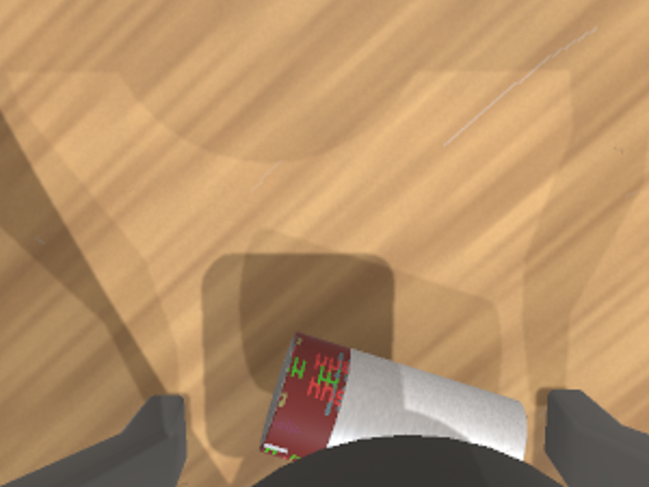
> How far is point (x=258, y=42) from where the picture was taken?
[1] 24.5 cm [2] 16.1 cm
2
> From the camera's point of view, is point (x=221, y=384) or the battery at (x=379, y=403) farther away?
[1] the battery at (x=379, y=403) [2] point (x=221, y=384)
2
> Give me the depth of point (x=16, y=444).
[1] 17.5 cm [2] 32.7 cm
1
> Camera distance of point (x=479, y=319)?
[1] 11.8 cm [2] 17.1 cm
2
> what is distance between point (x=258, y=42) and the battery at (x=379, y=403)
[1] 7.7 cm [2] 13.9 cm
1
